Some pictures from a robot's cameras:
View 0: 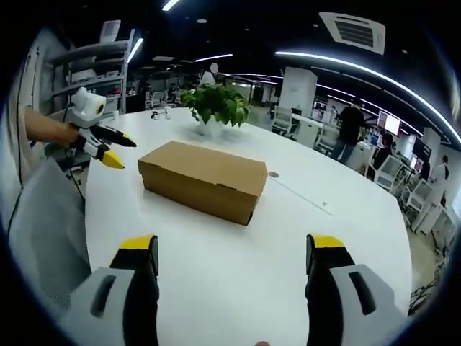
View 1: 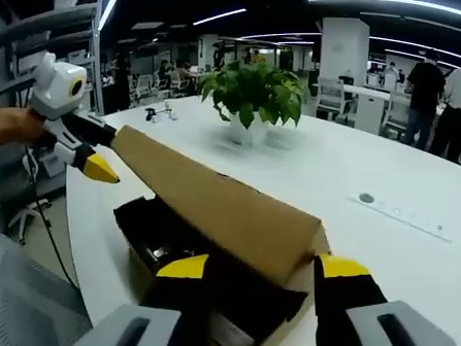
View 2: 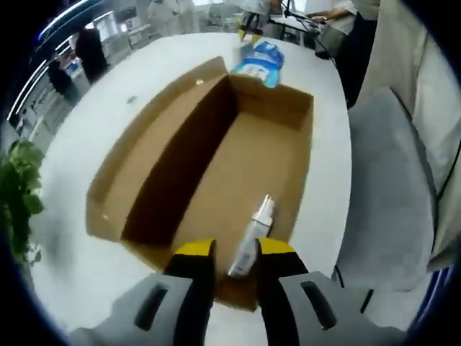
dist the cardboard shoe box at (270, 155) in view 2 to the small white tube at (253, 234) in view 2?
approx 13.6 centimetres
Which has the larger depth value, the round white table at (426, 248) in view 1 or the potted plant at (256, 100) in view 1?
The potted plant is more distant.
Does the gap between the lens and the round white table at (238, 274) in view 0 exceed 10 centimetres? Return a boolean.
true
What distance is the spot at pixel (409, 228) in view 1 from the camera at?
It's 33.7 centimetres away.
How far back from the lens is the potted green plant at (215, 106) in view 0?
About 69.5 centimetres from the camera.
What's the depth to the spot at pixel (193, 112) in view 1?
126.3 centimetres, roughly.
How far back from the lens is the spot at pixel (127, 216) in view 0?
Somewhere near 27.6 centimetres.
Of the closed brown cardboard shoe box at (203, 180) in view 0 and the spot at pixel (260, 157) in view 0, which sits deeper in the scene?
The spot at pixel (260, 157) in view 0 is more distant.
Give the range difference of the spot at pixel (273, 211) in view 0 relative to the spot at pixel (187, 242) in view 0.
The gap is 11.2 centimetres.
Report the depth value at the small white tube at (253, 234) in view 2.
Approximately 17.6 centimetres.
